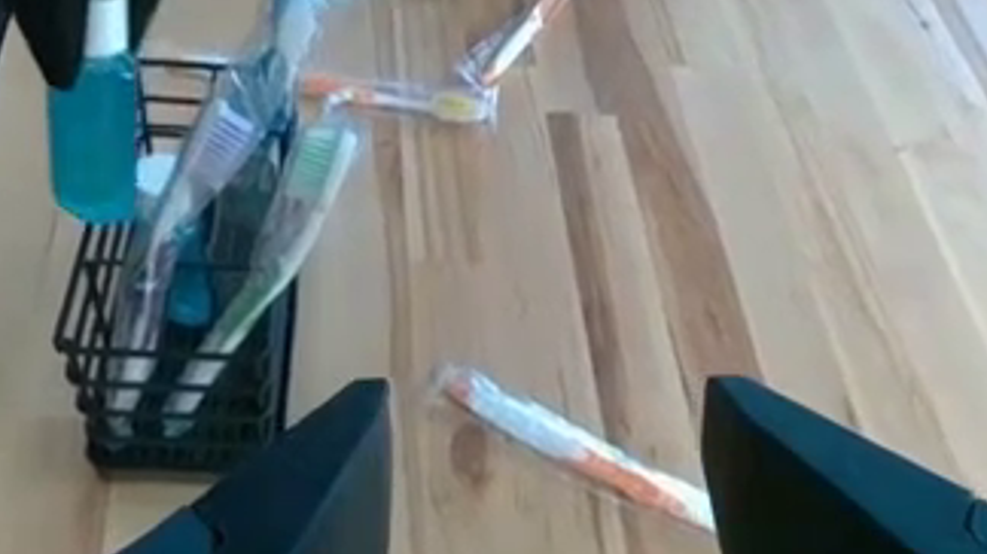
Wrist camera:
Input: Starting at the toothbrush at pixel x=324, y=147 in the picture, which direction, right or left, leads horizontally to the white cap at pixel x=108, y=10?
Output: Left
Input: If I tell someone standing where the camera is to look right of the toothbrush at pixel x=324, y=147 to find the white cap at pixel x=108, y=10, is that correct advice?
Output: No
